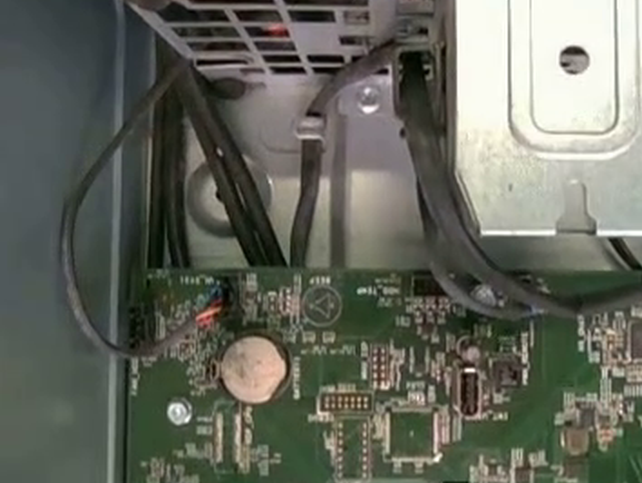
Query: Pixel x=434, y=189 is how far from the camera?
Result: Depth: 15.5 cm.
Query: Check whether the camera can see a coin battery. Return a boolean.
Result: true
